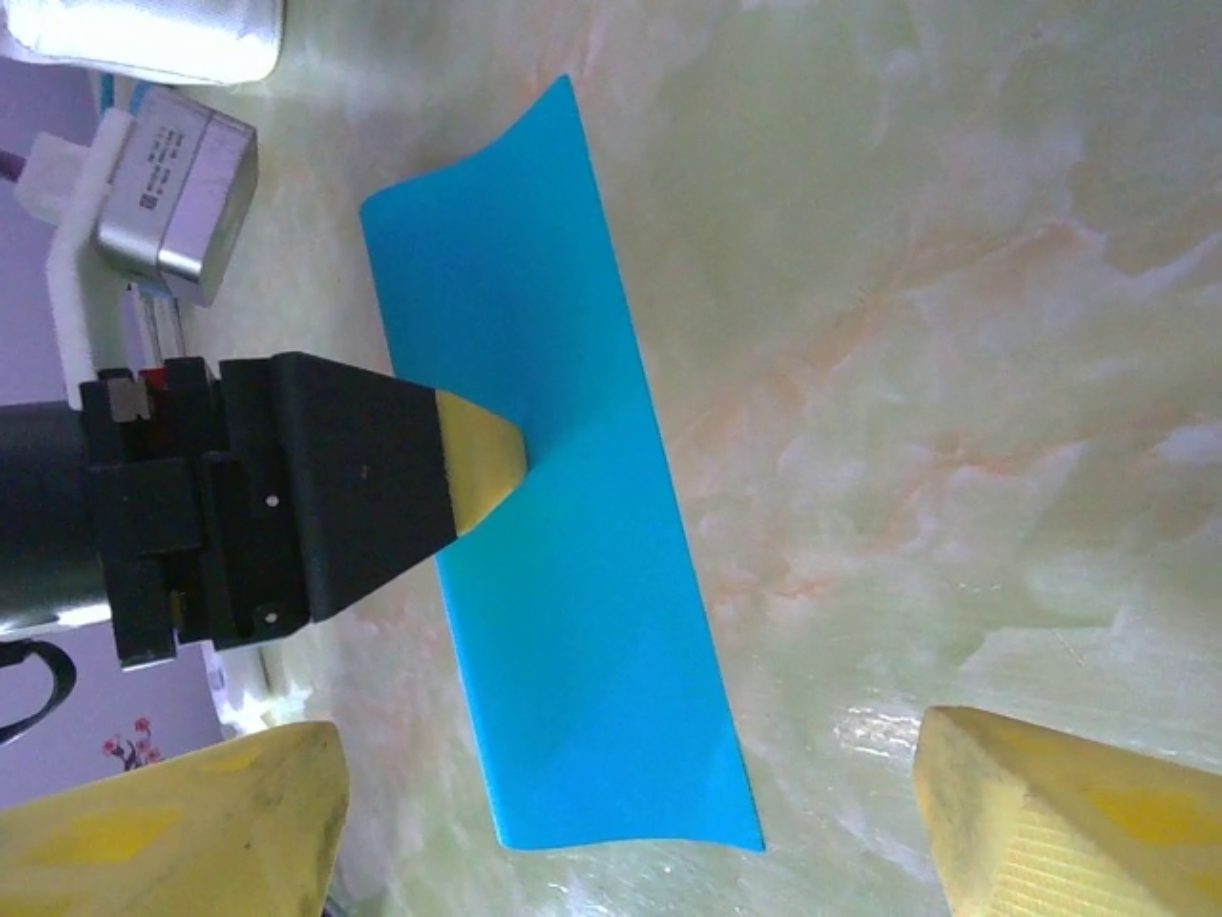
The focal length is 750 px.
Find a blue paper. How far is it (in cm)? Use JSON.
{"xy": [596, 696], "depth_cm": 20.8}
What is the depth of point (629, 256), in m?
0.179
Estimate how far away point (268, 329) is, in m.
0.384
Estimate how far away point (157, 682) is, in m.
0.686
